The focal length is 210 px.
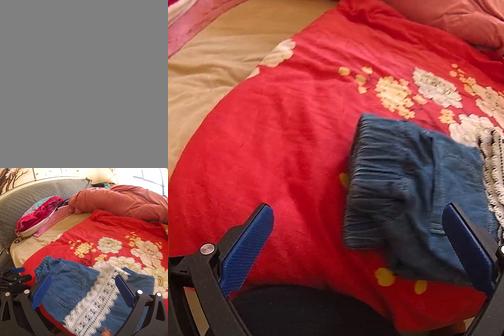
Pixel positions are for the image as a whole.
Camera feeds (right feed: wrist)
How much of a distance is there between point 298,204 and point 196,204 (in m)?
0.09

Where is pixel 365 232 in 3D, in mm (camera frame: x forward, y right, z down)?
(148, 21, 48)

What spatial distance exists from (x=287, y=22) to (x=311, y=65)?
0.809ft

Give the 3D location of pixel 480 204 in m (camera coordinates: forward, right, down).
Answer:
(0.191, 0.159, 0.044)

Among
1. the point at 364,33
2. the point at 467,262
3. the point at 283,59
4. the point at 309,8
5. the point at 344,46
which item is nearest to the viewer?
the point at 467,262

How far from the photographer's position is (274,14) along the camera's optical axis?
0.42 metres

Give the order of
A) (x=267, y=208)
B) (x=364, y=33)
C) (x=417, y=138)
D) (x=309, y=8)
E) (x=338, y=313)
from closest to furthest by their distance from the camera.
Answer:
(x=267, y=208)
(x=338, y=313)
(x=417, y=138)
(x=364, y=33)
(x=309, y=8)

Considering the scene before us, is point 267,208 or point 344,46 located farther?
point 344,46

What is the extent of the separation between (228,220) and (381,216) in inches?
4.47

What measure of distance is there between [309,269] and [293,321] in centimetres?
4.4

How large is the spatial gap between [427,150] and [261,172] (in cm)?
14.3

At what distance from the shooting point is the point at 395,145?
152 mm

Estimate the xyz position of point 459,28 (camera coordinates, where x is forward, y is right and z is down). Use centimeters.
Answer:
(43.4, 35.6, -40.8)

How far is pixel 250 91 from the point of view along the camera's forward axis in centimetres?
22.2

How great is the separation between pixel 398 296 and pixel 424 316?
0.137 feet

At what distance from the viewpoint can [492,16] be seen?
394 mm

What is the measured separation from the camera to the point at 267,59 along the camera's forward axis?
27.2 cm

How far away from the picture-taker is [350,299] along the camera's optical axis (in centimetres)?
14.3

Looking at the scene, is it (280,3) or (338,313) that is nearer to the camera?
(338,313)

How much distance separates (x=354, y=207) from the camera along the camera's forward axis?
0.492 ft

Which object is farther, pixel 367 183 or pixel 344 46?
pixel 344 46

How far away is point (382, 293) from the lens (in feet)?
0.49

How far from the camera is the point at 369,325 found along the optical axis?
0.13 metres
